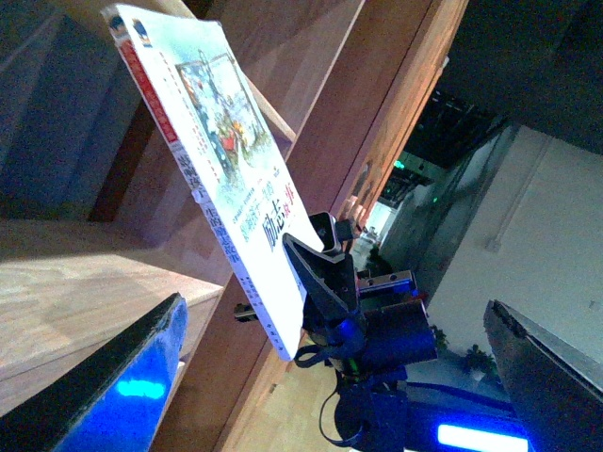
> Are the gripper and the book at column 221, row 160 aligned to within 3 cm?
(a) Yes
(b) No
b
> how much further forward from the fingertips to the book at column 221, row 160
(a) 12.7 cm
(b) 19.9 cm
a
